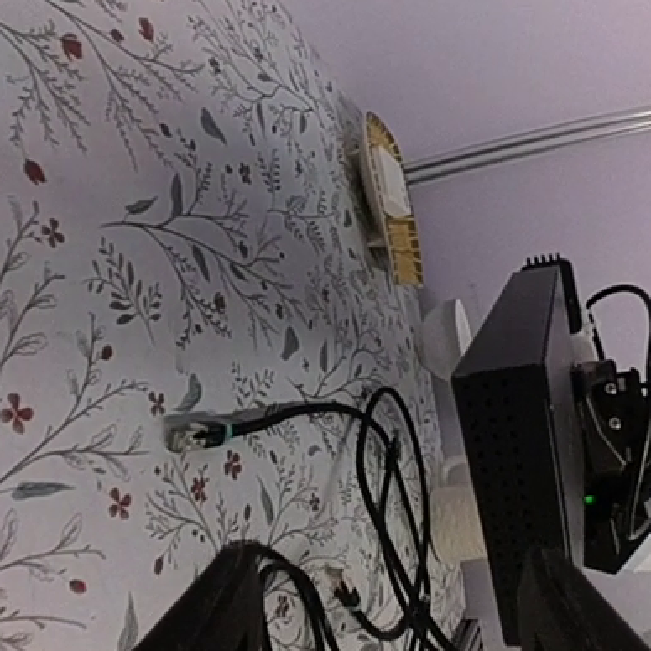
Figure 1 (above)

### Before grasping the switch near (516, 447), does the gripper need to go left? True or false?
false

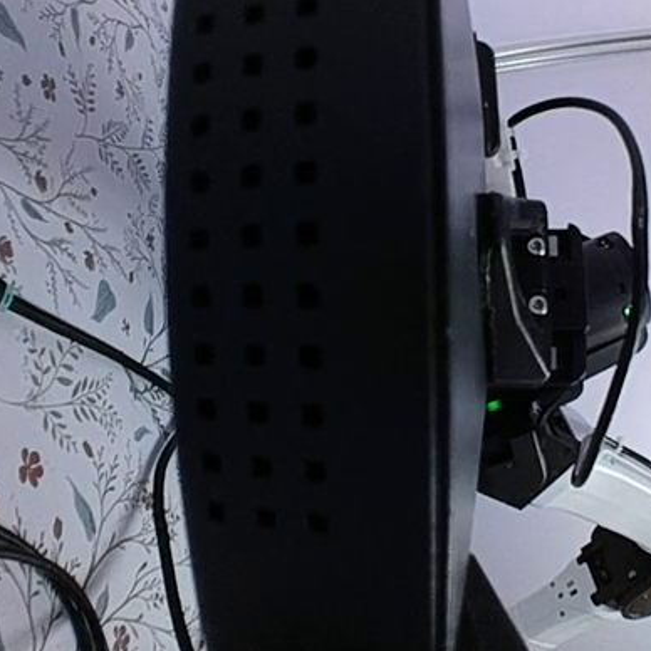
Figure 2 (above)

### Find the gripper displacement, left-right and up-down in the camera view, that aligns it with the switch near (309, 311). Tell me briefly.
Approximately 7 mm left and 65 mm up.

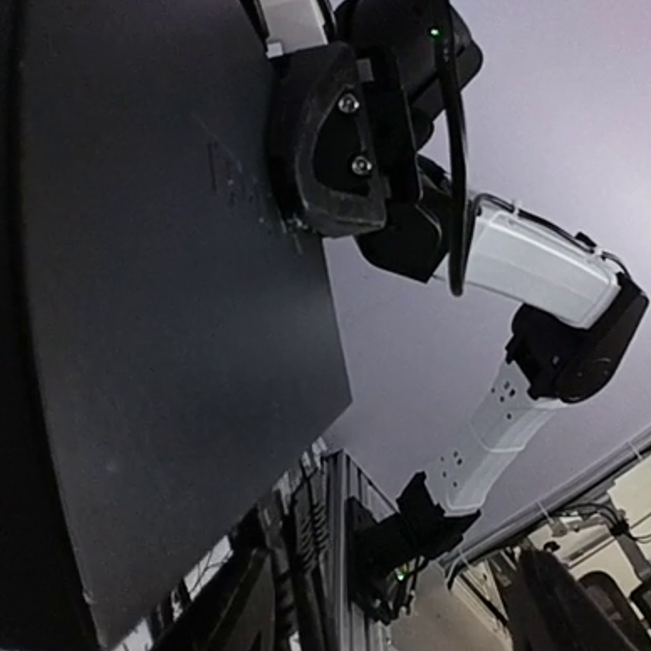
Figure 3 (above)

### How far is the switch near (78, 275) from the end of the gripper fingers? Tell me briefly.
Looks like 79 mm.

